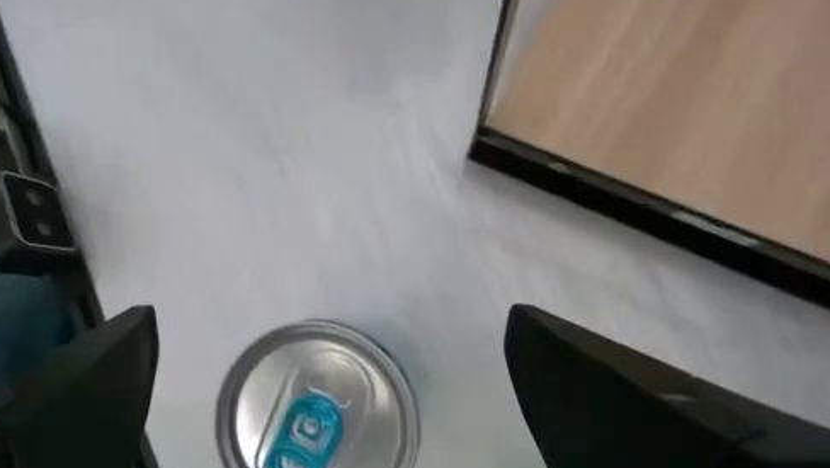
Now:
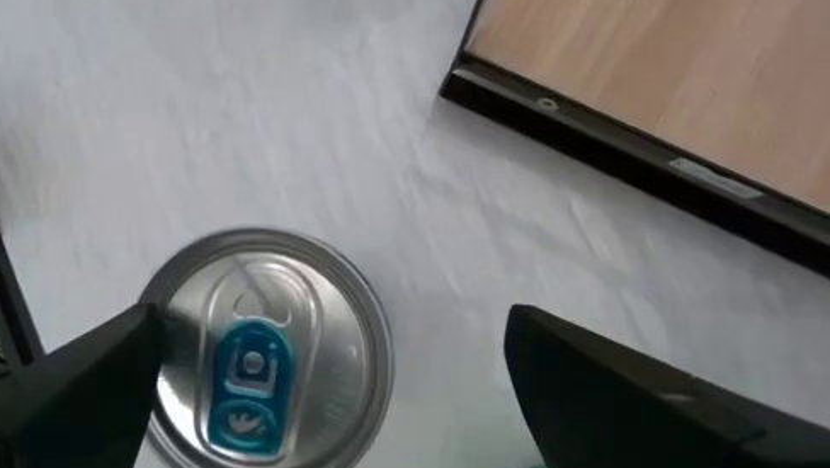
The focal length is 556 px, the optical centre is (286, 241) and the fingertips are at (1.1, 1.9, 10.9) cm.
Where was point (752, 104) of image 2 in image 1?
[742, 164]
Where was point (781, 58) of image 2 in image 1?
[766, 124]
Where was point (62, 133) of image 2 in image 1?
[143, 198]
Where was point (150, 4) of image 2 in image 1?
[217, 86]
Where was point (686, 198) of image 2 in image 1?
[696, 244]
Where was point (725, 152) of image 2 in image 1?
[719, 206]
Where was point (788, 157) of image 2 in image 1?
[780, 210]
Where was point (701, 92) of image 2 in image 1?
[695, 154]
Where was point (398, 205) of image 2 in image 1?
[435, 252]
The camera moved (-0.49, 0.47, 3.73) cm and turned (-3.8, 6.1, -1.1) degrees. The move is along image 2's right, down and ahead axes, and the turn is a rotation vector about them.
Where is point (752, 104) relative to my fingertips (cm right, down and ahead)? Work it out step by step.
Same point in image 1: (742, 164)
Lens distortion: small
With the camera's turn undone = (742, 164) rotated by (3.8, -6.1, 1.1) degrees = (656, 141)
Shift in x = 656 - 752 = -96 px
Pixels from centre = 656 - 286 = 370 px
Depth = (focal length · move right - pixels from centre · move ahead) / shift = (556 · (-0.49) - 370 · 3.73) / (-96) = (-272.44 - 1380.1) / (-96) = -1652.54 / (-96) = 17.2 cm
Right of the camera ≈ 14.6 cm
Down from the camera ≈ -4.3 cm
From the fingertips = (right, down, depth) - fingertips = (14.6, -4.3, 17.2) - (1.1, 1.9, 10.9) = (13.5, -6.2, 6.3) cm
Between the fingers? no
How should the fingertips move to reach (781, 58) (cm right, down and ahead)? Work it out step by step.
Same point in image 1: (766, 124)
Lens distortion: small
With the camera's turn undone = (766, 124) rotated by (3.8, -6.1, 1.1) degrees = (679, 104)
Shift in x = 679 - 781 = -102 px
Pixels from centre = 679 - 286 = 393 px
Depth = (focal length · move right - pixels from centre · move ahead) / shift = (556 · (-0.49) - 393 · 3.73) / (-102) = (-272.44 - 1465.89) / (-102) = -1738.33 / (-102) = 17.0 cm
Right of the camera ≈ 15.3 cm
Down from the camera ≈ -5.7 cm
From the fingertips = (right, down, depth) - fingertips = (15.3, -5.7, 17.0) - (1.1, 1.9, 10.9) = (14.2, -7.6, 6.1) cm
Between the fingers? no
